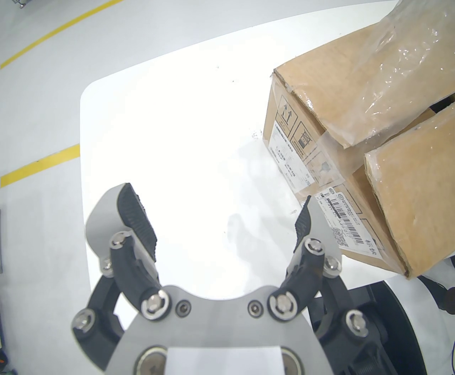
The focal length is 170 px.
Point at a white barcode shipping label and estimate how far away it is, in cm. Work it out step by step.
Position in the image: (351, 234)
Edge pixels: (324, 190), (363, 254)
Size in the image = sqrt((363 - 324)^2 + (254 - 190)^2) = 75 px
Actual size: about 8.9 cm
Distance from the camera = focal length * actual size / size in the image = 170 * 8.9 / 75 = 20.2 cm
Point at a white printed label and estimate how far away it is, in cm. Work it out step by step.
Position in the image: (291, 166)
Edge pixels: (271, 134), (304, 187)
Size in the image = sqrt((304 - 271)^2 + (187 - 134)^2) = 62 px
Actual size: about 9.9 cm
Distance from the camera = focal length * actual size / size in the image = 170 * 9.9 / 62 = 27.1 cm
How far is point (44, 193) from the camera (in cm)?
108.8
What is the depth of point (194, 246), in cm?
32.2
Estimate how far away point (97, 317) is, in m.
0.064
